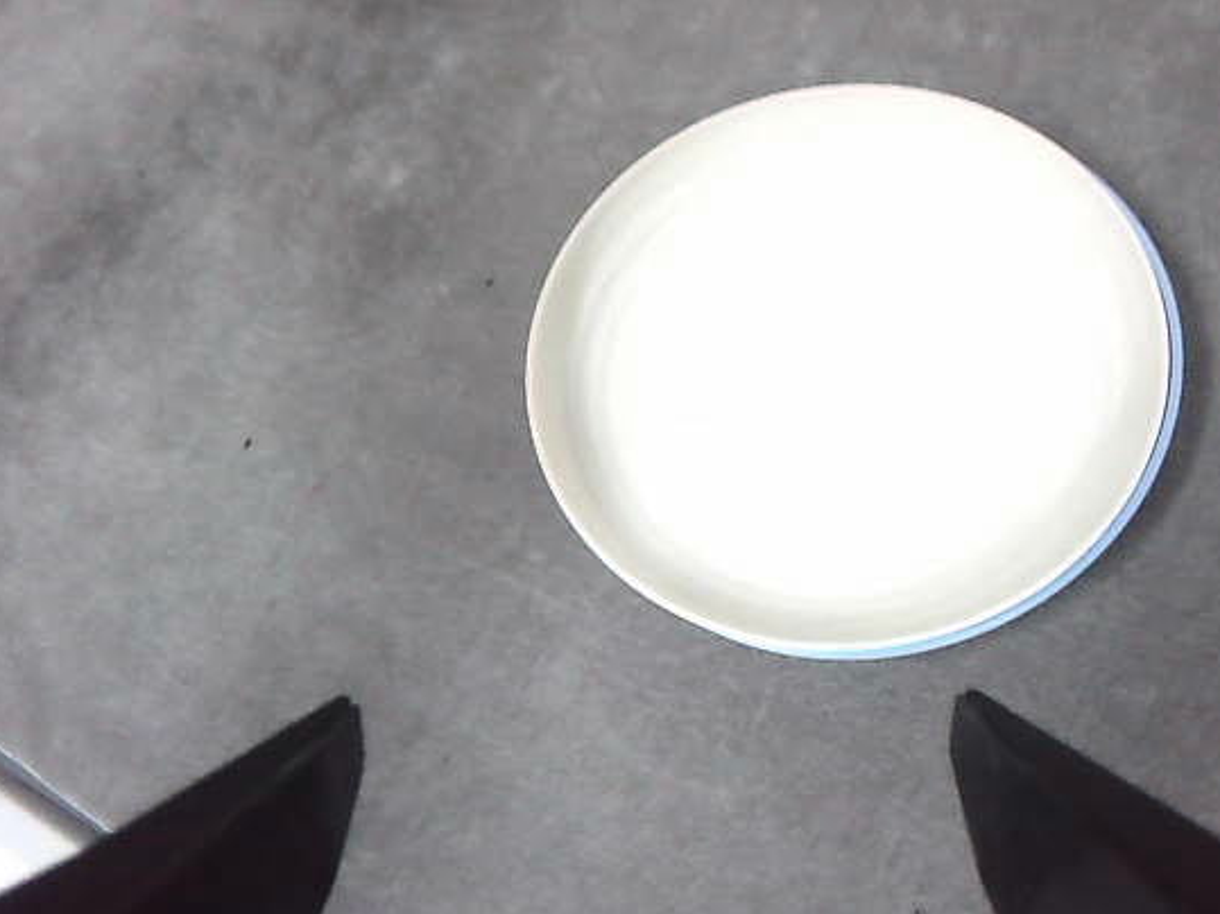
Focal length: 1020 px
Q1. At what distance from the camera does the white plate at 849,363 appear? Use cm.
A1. 35.8cm

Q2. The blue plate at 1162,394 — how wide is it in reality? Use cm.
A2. 21.7cm

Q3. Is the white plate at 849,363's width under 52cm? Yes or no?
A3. yes

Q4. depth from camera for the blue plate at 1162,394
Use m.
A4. 0.307m

